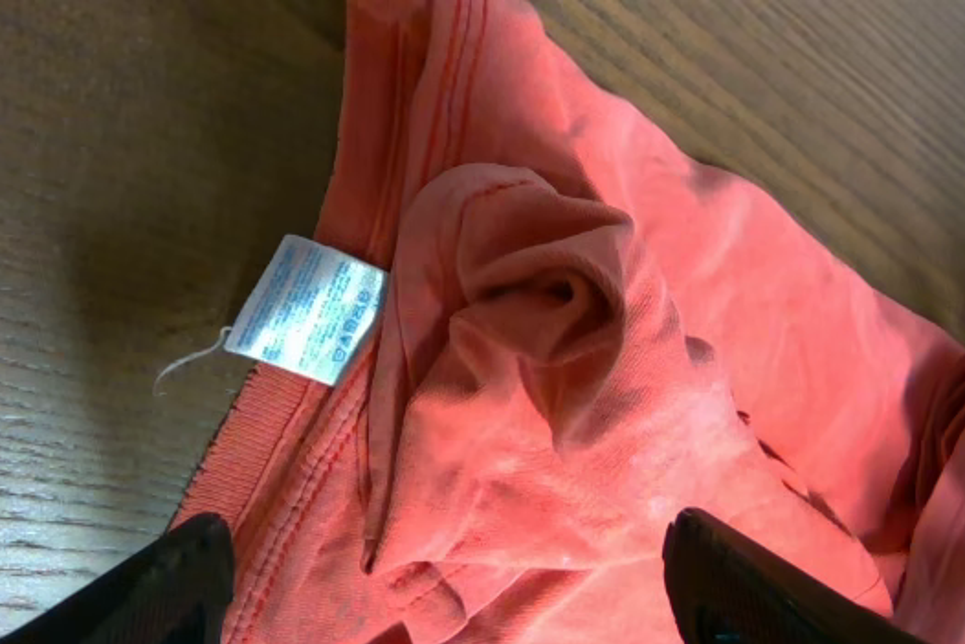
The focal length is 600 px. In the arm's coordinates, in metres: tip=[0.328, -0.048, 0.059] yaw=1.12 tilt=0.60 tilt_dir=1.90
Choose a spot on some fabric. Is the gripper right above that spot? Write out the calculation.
Fabric: at (635, 360)
Going straight down, the gripper lands at: (343, 458)
Error right in the picture ≈ 0.057 m
Error up in the picture ≈ 0.027 m
Picture right, in the arm's axes = (cos(yaw), sin(yaw)) = (cos(1.12), sin(1.12)) = (0.436, 0.900)
Picture up, in the arm's axes = (-sin(yaw), cos(yaw)) = (-0.900, 0.436)
Move = error right × picture right + error up × picture up = 0.057 × (0.436, 0.900) + 0.027 × (-0.900, 0.436) = (0.001, 0.063) m
Target = tip + move = (0.328, -0.048) + (0.001, 0.063) = (0.329, 0.015) m
Distance to move = √(0.001² + 0.063²) = 0.063 m
Lined up (within 0.02 m)? 0.063 ≥ 0.02, so no
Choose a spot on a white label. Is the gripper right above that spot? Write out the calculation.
White label: at (312, 303)
Going straight down, the gripper lands at: (343, 458)
Error right in the picture ≈ -0.008 m
Error up in the picture ≈ 0.038 m
Picture right, in the arm's axes = (cos(yaw), sin(yaw)) = (cos(1.12), sin(1.12)) = (0.436, 0.900)
Picture up, in the arm's axes = (-sin(yaw), cos(yaw)) = (-0.900, 0.436)
Move = error right × picture right + error up × picture up = -0.008 × (0.436, 0.900) + 0.038 × (-0.900, 0.436) = (-0.038, 0.009) m
Target = tip + move = (0.328, -0.048) + (-0.038, 0.009) = (0.290, -0.039) m
Distance to move = √((-0.038)² + 0.009²) = 0.039 m
Lined up (within 0.02 m)? 0.039 ≥ 0.02, so no
